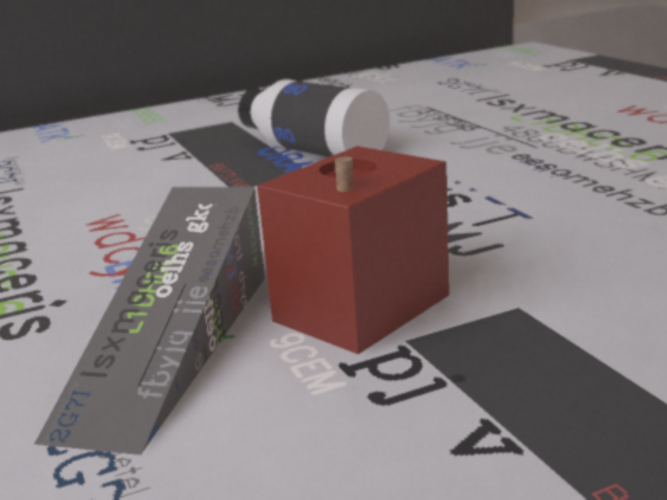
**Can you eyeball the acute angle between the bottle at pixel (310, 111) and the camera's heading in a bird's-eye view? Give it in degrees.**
45

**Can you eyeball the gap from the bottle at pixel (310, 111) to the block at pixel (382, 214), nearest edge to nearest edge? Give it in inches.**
6.2

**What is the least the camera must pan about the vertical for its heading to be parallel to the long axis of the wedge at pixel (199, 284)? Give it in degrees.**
15

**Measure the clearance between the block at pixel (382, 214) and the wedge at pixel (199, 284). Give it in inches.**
0.7

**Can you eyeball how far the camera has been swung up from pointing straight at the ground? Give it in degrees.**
67

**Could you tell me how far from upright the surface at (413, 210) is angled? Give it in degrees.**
0

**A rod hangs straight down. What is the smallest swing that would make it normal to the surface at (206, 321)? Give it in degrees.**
89

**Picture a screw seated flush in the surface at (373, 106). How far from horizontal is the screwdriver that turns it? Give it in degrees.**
0

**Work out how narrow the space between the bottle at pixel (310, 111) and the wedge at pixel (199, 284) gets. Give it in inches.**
6.4

